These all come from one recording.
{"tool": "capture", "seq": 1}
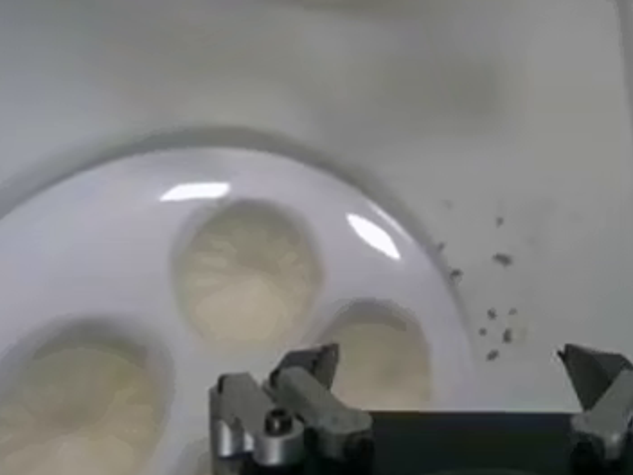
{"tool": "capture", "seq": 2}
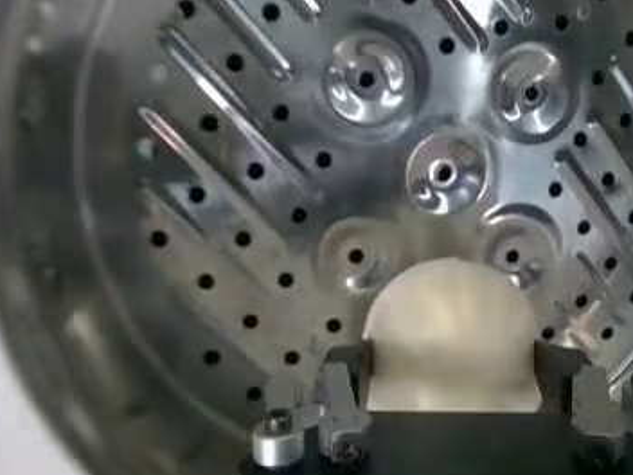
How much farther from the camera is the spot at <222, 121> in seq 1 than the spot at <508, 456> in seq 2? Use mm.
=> 253mm.
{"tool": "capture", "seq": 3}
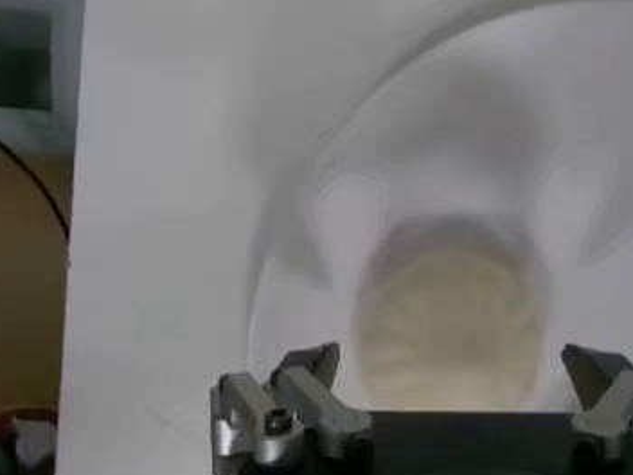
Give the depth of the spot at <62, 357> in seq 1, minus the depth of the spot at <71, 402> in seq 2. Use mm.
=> 127mm.
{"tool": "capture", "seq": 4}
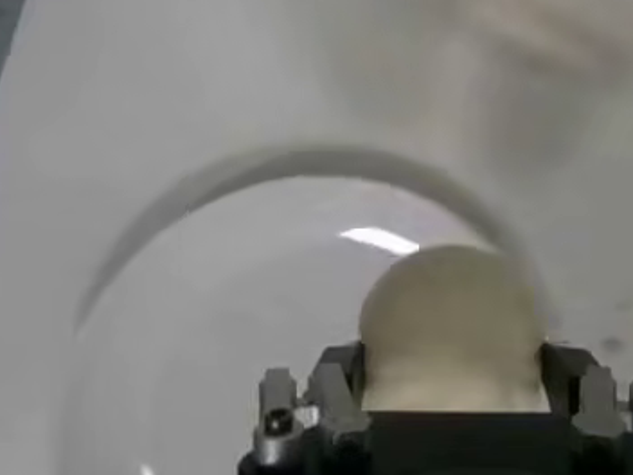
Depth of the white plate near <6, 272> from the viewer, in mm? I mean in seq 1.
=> 338mm.
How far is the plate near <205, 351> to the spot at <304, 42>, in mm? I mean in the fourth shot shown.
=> 203mm.
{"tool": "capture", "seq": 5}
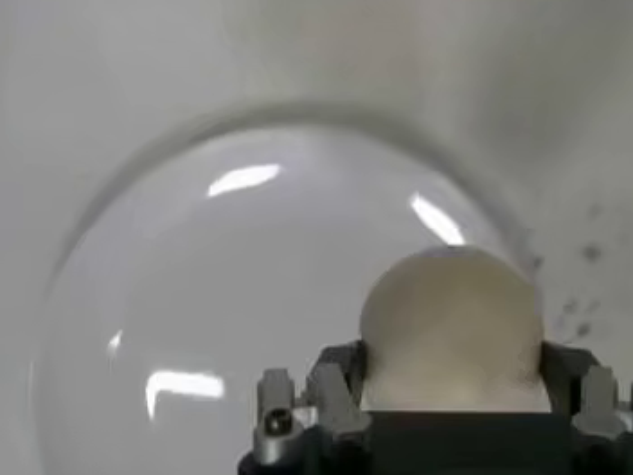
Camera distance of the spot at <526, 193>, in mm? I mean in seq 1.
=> 441mm.
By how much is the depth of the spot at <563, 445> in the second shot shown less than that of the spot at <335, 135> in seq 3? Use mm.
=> 107mm.
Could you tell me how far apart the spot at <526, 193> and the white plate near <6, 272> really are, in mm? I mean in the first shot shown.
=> 341mm.
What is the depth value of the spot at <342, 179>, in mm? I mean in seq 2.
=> 246mm.
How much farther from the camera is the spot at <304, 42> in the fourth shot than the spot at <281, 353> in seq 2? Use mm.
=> 114mm.
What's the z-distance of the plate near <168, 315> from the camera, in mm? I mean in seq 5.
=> 376mm.
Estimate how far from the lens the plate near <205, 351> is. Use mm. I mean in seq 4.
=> 379mm.
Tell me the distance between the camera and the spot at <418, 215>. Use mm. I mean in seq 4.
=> 375mm.
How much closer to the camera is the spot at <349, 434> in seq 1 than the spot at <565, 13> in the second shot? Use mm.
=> 87mm.
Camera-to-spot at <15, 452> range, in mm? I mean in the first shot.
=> 309mm.
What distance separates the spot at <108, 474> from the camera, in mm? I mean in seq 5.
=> 376mm.
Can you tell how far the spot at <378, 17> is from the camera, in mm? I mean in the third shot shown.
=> 265mm.
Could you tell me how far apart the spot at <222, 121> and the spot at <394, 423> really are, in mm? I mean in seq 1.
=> 278mm.
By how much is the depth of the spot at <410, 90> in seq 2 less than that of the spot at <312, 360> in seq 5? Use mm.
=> 140mm.
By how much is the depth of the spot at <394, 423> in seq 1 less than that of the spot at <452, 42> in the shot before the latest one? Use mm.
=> 223mm.
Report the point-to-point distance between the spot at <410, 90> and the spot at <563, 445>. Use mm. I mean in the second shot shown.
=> 148mm.
